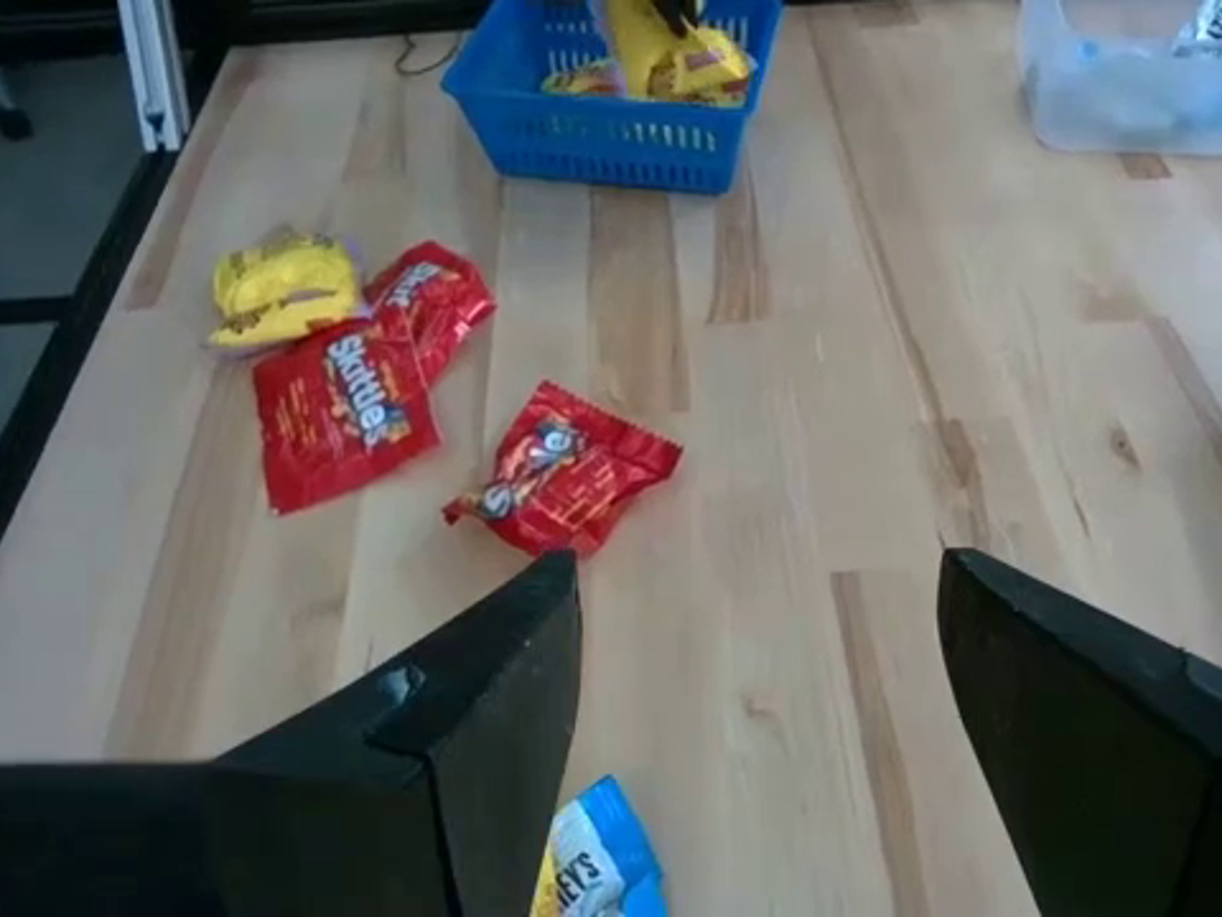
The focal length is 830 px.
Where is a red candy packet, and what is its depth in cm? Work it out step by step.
Location: (581, 459)
Opposite edges: (504, 438), (615, 524)
Apparent span = sqrt((615 - 504)^2 + (524 - 438)^2) = 140 px
Real span ≈ 5.7 cm
Distance from the camera = focal length * real span / apparent span = 830 * 5.7 / 140 = 33.8 cm
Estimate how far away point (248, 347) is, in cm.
36.4
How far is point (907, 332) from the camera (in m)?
0.372
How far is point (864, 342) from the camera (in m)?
0.369
